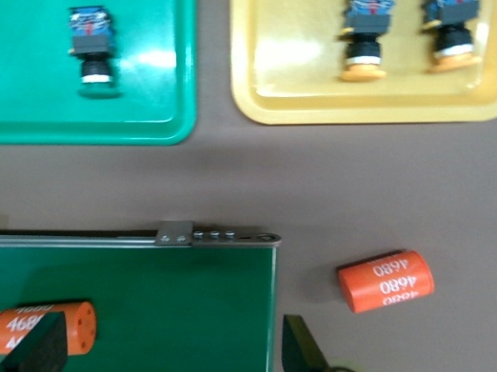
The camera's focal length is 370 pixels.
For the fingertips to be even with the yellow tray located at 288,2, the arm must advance 20.6 cm.
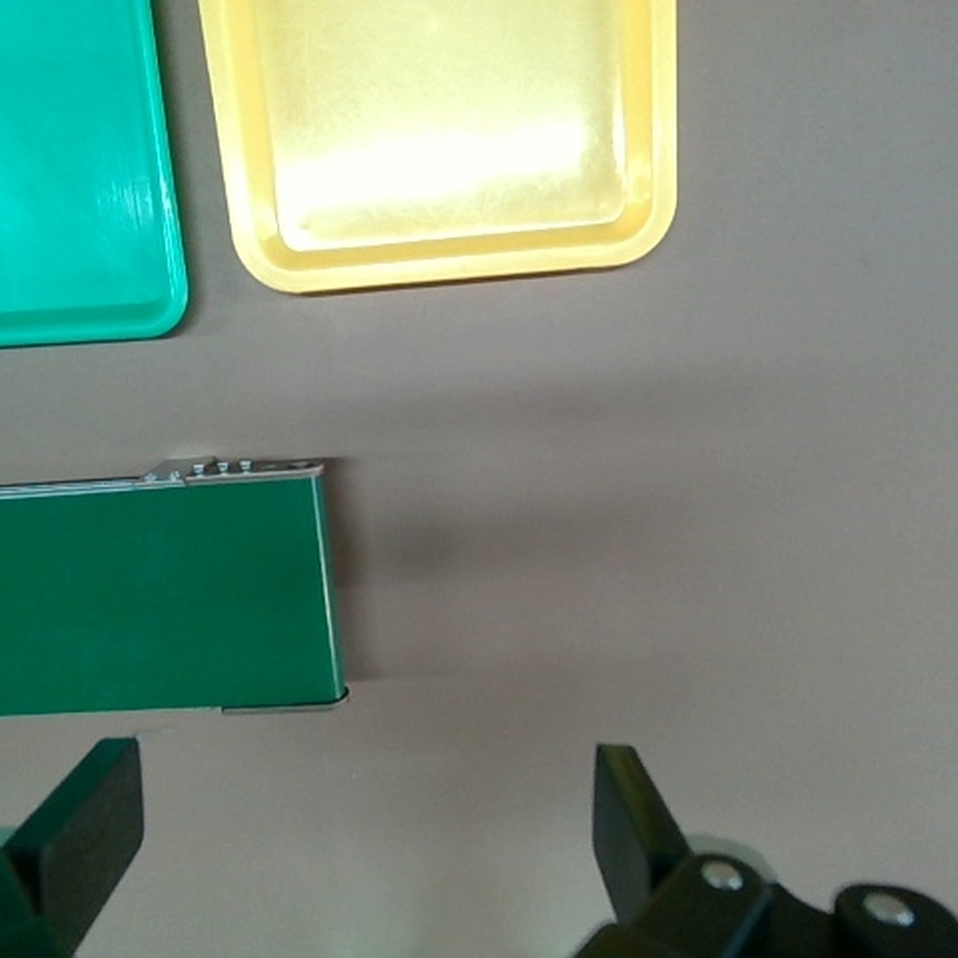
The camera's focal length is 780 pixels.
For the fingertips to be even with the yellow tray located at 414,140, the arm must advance 33.7 cm.
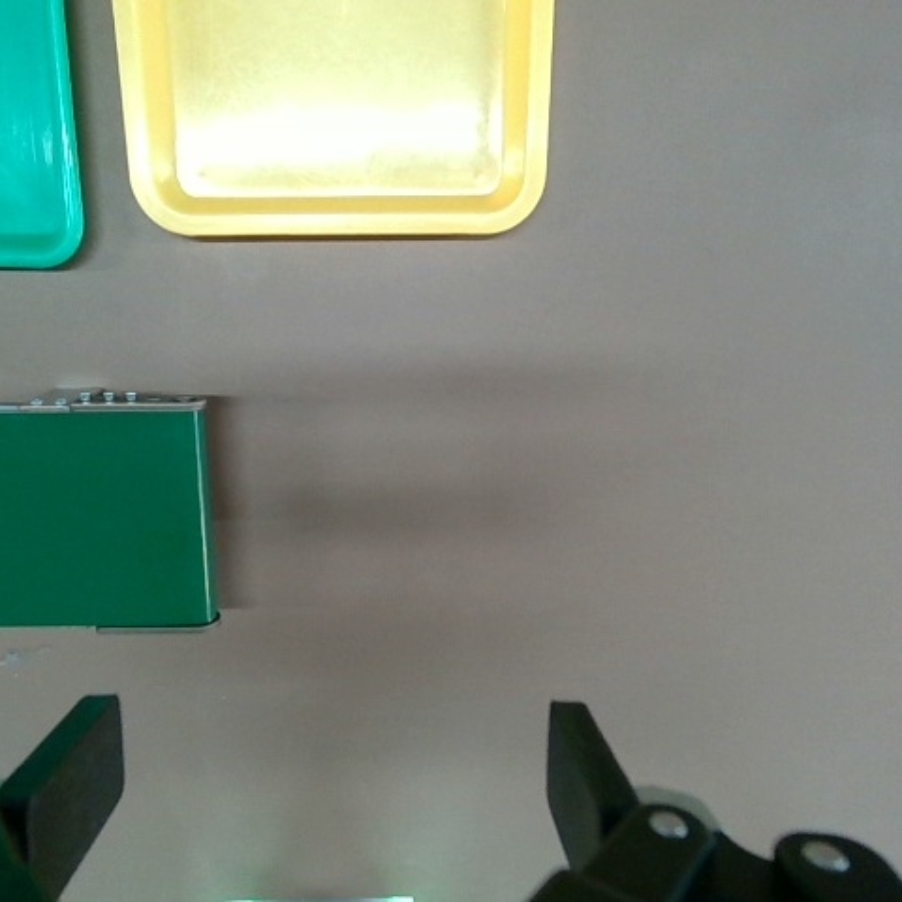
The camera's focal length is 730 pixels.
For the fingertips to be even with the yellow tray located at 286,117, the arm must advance 34.1 cm.
